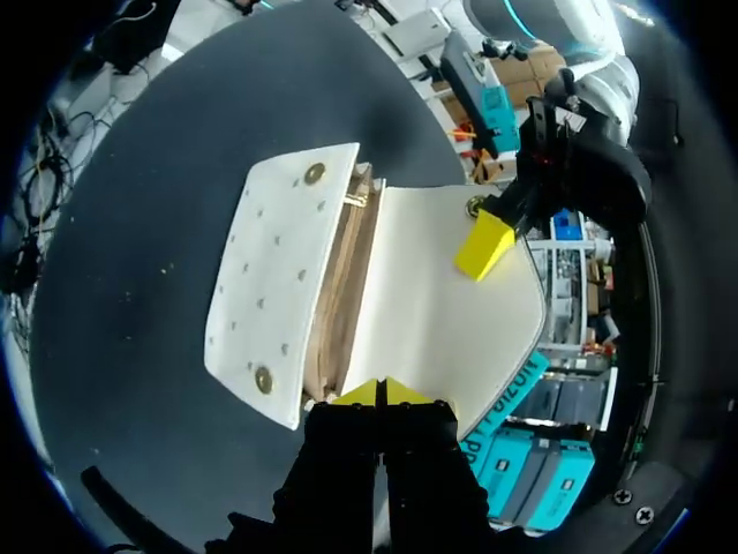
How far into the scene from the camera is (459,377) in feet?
0.462

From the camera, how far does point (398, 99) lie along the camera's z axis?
419 mm

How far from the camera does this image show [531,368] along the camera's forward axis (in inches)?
27.25

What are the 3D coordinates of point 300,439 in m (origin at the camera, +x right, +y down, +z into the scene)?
(-0.113, 0.212, 0.278)

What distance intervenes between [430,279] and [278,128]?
0.258m

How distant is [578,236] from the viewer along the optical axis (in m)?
2.148

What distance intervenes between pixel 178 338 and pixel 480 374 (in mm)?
256

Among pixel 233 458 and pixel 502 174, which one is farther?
pixel 502 174

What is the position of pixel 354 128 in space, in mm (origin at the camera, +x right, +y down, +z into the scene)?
(-43, -253, 333)

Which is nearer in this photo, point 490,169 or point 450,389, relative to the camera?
point 450,389

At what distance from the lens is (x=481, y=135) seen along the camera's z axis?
3.625ft

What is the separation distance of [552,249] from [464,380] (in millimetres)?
2959

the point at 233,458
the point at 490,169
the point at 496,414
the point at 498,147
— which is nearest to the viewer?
the point at 233,458

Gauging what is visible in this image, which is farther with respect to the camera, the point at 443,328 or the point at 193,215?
the point at 193,215

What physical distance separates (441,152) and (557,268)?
8.120ft

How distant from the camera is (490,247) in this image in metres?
0.137

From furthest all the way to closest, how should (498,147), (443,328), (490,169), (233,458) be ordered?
(490,169), (498,147), (233,458), (443,328)

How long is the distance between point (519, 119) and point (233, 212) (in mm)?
3405

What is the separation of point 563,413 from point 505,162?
3270 millimetres

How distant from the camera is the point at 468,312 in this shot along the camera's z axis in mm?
150

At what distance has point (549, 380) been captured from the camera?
0.903 metres

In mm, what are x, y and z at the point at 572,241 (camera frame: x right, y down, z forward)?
(2224, -520, 2175)

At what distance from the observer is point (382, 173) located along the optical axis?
1.277 feet
